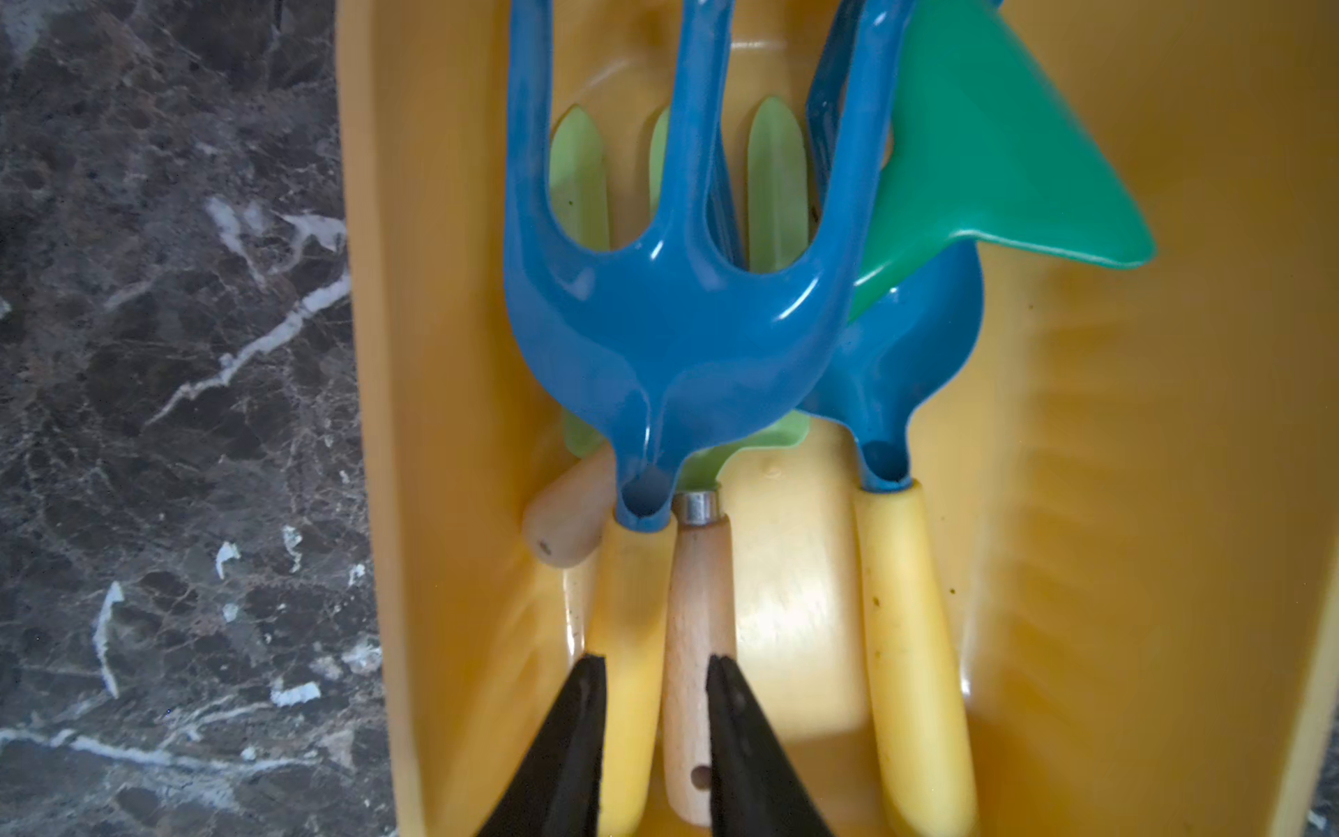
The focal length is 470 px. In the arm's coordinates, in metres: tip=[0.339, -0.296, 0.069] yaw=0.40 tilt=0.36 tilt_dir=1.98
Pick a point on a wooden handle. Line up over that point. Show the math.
Wooden handle: pixel (699, 635)
Where the gripper would land: (655, 643)
Offset right in the picture ≈ 0.012 m
Offset up in the picture ≈ -0.006 m
Picture right, in the arm's axes = (cos(yaw), sin(yaw)) = (cos(0.40), sin(0.40)) = (0.921, 0.389)
Picture up, in the arm's axes = (-sin(yaw), cos(yaw)) = (-0.389, 0.921)
Move = offset right · picture right + offset up · picture up = 0.012 · (0.921, 0.389) + (-0.006) · (-0.389, 0.921) = (0.013, -0.001) m
Goal = tip + move = (0.339, -0.296) + (0.013, -0.001) = (0.352, -0.297) m
Distance to move = √(0.013² + (-0.001)²) = 0.013 m
Lined up to begin with (within 0.02 m)? 0.013 < 0.02, so yes
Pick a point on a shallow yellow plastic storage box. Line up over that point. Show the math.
Shallow yellow plastic storage box: pixel (1127, 443)
Where the gripper would land: (655, 643)
Offset right in the picture ≈ 0.110 m
Offset up in the picture ≈ 0.042 m
Picture right, in the arm's axes = (cos(yaw), sin(yaw)) = (cos(0.40), sin(0.40)) = (0.921, 0.389)
Picture up, in the arm's axes = (-sin(yaw), cos(yaw)) = (-0.389, 0.921)
Move = offset right · picture right + offset up · picture up = 0.110 · (0.921, 0.389) + 0.042 · (-0.389, 0.921) = (0.085, 0.081) m
Goal = tip + move = (0.339, -0.296) + (0.085, 0.081) = (0.424, -0.215) m
Distance to move = √(0.085² + 0.081²) = 0.117 m
Lined up to begin with (within 0.02 m)? 0.117 ≥ 0.02, so no
